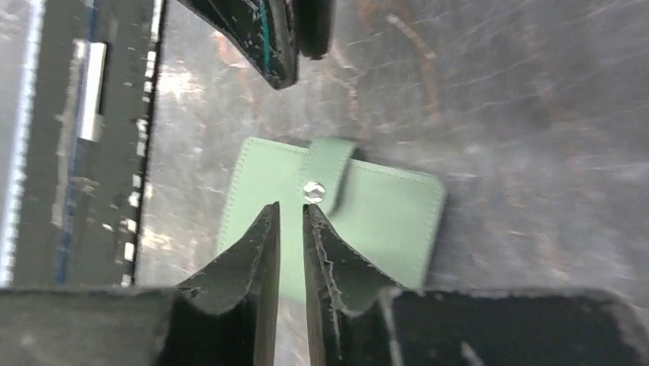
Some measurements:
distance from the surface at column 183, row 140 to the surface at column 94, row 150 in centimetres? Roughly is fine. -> 8
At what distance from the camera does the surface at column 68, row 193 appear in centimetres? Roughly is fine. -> 29
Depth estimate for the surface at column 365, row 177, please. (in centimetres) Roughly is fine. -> 20
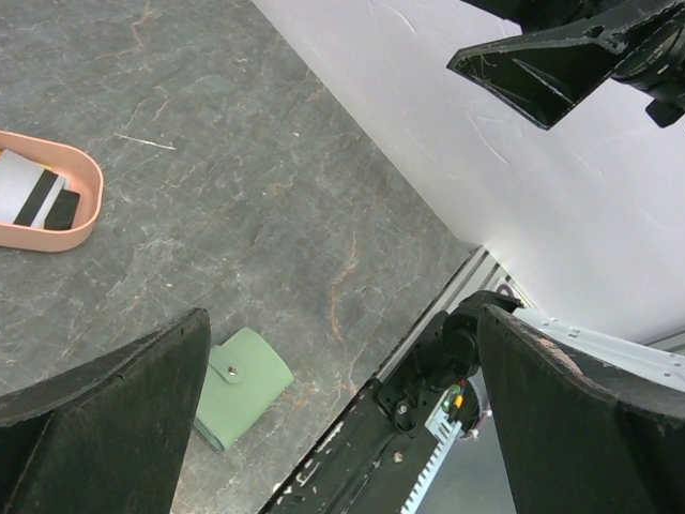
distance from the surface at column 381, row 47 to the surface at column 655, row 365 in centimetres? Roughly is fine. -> 61
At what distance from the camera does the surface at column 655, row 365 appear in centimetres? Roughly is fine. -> 42
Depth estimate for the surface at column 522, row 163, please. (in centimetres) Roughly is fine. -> 73
